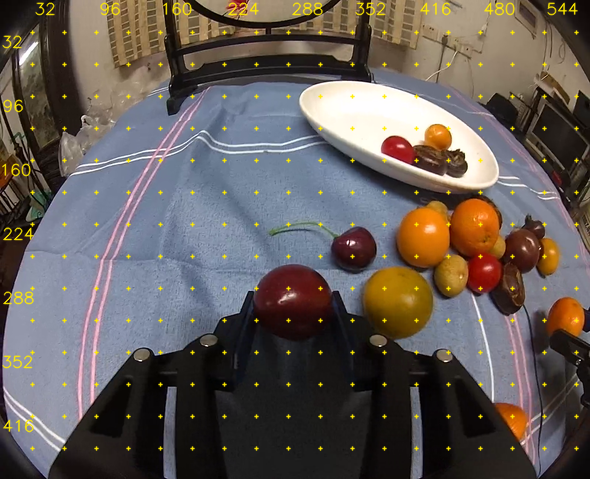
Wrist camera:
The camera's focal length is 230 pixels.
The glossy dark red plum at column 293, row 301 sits 0.093 meters from the camera.
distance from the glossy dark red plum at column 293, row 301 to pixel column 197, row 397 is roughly 0.055 meters
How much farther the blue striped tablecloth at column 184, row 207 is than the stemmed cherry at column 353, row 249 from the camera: 0.027 meters.
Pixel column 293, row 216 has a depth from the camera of 0.161 meters.
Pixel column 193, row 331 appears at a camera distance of 0.110 meters.
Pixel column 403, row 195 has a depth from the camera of 0.176 meters.
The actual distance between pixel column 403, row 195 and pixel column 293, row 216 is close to 0.099 meters.
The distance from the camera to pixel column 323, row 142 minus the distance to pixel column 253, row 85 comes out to -0.113 meters.
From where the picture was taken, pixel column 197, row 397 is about 0.049 meters away.
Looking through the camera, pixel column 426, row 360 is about 0.068 meters away.
